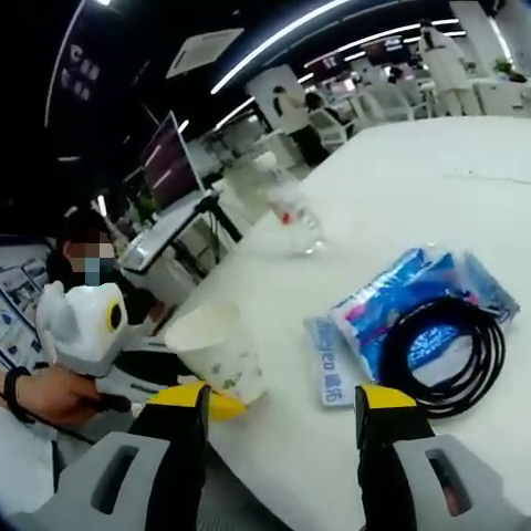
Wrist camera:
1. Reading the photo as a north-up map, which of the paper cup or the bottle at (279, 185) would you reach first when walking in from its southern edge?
the paper cup
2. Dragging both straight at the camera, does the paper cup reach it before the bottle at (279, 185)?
yes
